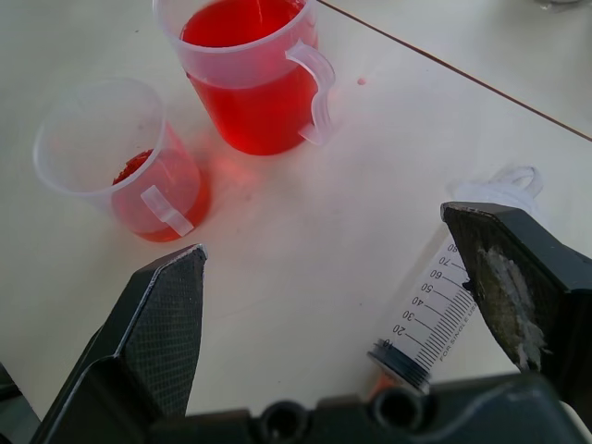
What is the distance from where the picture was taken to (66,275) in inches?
9.35

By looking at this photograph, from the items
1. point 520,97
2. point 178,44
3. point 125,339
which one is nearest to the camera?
point 125,339

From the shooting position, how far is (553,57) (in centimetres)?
28.0

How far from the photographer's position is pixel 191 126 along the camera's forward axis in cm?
27.0

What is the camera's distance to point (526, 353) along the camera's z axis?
0.224 ft

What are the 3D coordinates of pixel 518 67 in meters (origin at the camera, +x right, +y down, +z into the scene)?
(0.173, -0.117, 0.277)

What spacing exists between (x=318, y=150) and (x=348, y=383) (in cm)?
15.2

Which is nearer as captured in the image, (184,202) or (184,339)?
(184,339)

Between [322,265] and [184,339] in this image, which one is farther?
[322,265]

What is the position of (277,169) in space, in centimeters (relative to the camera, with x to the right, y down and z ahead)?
(-1.0, -3.6, 25.7)

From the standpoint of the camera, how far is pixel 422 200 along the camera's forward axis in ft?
0.783

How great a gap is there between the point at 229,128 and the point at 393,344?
0.175 meters

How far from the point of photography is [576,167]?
0.790ft

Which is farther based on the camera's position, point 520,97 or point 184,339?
point 520,97

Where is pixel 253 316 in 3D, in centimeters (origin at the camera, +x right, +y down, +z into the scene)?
(-2.3, 5.8, 22.1)

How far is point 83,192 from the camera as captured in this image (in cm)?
24.8

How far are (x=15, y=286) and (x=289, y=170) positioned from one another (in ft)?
0.655

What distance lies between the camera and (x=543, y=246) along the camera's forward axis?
0.066 meters

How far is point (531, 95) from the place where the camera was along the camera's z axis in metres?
0.267

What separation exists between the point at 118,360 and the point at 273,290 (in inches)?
6.65

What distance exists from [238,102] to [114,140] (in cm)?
10.2

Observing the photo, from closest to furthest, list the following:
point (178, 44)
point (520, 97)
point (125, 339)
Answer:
1. point (125, 339)
2. point (178, 44)
3. point (520, 97)
